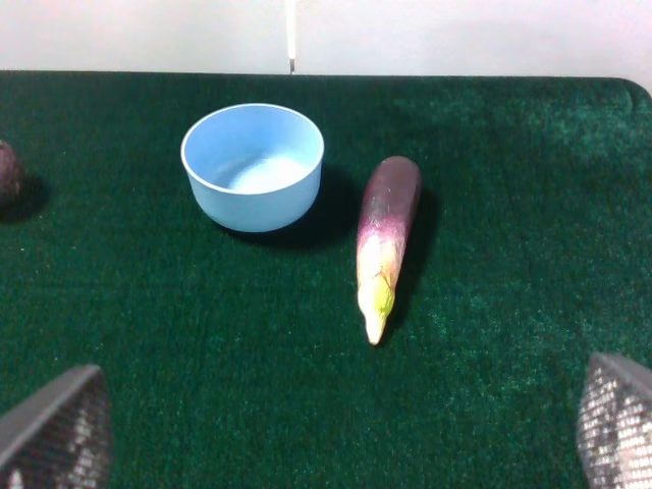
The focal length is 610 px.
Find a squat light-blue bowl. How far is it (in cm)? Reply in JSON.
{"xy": [253, 164], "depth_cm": 54.7}
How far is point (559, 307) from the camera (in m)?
0.45
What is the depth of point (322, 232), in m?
0.50
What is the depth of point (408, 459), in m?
0.37
